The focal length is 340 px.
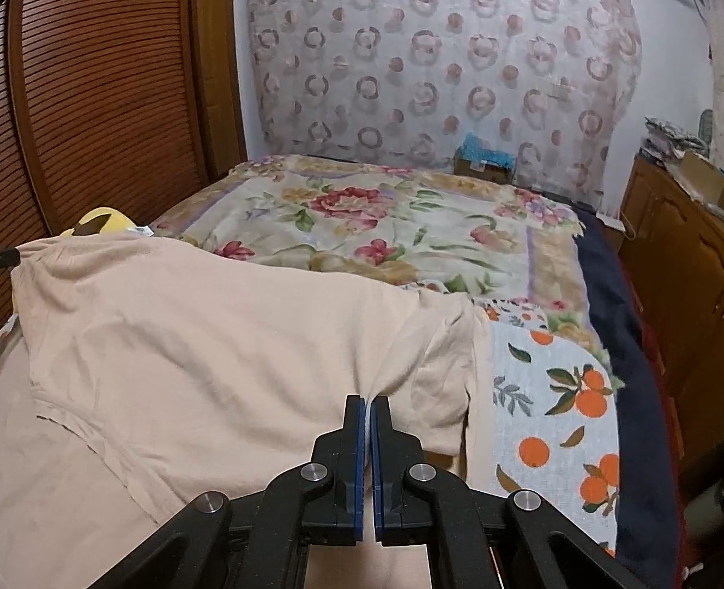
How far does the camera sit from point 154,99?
876 mm

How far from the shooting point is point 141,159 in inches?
36.26

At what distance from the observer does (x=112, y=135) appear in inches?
30.10

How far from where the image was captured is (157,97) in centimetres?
88.7

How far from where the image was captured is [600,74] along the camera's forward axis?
1065 mm

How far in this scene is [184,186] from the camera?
1170mm

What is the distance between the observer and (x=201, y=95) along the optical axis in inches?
42.14

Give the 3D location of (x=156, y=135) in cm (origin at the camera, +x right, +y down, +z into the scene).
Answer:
(-73.0, -58.4, 95.0)

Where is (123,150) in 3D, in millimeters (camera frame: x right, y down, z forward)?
(-775, -487, 833)

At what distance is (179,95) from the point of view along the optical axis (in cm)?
98.0

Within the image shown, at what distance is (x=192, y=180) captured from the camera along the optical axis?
3.948ft
